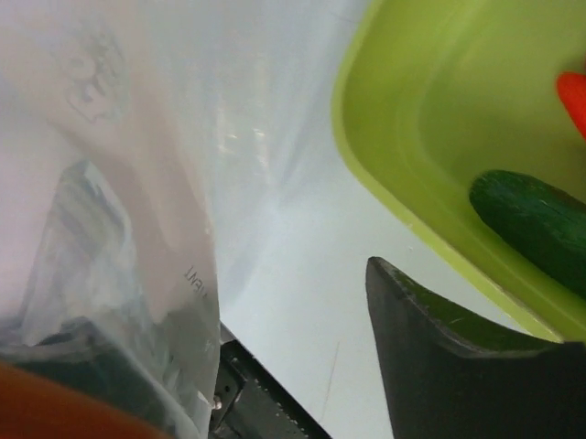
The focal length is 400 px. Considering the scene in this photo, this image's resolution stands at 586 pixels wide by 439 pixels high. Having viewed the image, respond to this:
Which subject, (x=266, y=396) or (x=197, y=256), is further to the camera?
(x=197, y=256)

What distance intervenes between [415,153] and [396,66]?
2.50 inches

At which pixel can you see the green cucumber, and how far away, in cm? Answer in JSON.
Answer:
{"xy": [578, 242], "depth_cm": 20.1}

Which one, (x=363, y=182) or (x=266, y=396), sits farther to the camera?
(x=266, y=396)

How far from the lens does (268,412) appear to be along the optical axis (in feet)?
1.181

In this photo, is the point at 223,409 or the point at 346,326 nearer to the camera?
the point at 346,326

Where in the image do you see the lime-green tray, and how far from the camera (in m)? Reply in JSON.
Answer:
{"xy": [376, 155], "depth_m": 0.254}

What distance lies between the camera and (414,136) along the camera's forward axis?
28.9 cm

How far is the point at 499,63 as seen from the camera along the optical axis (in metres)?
0.260

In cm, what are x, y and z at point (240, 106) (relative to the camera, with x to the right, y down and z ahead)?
(-5.1, -11.0, 38.3)

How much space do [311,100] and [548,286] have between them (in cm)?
22.4

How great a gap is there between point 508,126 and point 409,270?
0.388 feet

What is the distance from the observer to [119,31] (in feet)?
1.488

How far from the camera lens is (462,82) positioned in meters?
0.272

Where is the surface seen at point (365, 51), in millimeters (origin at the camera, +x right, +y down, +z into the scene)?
(43, -100, 235)

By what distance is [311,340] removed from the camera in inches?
13.34

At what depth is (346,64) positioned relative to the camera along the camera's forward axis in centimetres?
23.5

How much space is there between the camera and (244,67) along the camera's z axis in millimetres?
381

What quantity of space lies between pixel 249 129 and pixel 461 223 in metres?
0.215
